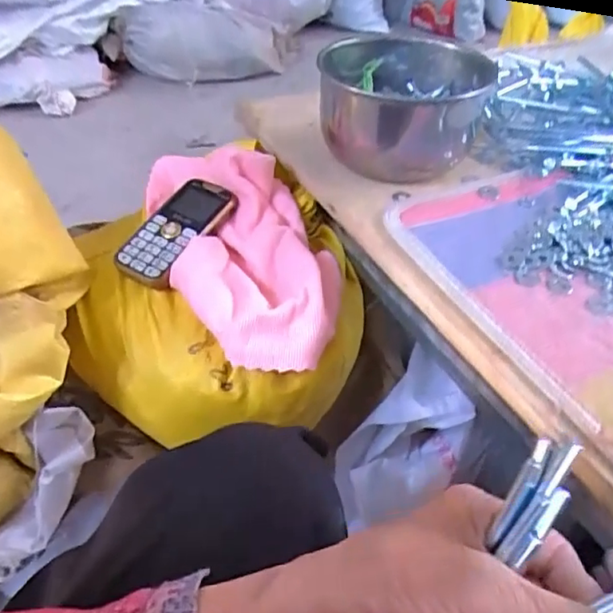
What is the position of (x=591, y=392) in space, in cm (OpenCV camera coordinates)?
(18.0, 5.4, 36.1)

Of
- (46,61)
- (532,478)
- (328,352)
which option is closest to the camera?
(532,478)

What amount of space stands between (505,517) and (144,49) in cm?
161.7

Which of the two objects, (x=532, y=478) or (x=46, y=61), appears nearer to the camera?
(x=532, y=478)

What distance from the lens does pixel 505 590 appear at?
21.8 centimetres

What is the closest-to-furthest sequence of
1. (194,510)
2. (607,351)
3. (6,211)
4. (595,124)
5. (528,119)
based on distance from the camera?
(194,510), (607,351), (6,211), (595,124), (528,119)

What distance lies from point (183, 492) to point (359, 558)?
0.137m

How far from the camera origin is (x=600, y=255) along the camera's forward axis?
1.519ft

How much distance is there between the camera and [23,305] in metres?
0.445

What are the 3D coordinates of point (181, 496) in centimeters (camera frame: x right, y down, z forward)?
(-7.5, 11.4, 34.1)

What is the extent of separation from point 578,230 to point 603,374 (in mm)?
161

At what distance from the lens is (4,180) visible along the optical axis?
43.1 cm

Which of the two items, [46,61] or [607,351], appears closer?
[607,351]

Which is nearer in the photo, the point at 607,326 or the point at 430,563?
the point at 430,563

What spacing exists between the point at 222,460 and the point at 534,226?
336 millimetres

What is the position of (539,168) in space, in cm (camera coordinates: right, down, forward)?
(23.6, -14.0, 57.9)

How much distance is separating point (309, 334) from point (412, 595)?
26.2 cm

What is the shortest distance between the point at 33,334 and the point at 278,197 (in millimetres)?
264

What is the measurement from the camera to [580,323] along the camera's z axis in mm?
414

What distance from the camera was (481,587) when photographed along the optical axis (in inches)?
8.71

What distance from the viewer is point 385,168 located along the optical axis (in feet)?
2.051

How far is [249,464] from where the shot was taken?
0.356 meters

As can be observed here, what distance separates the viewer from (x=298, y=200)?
1.944 feet
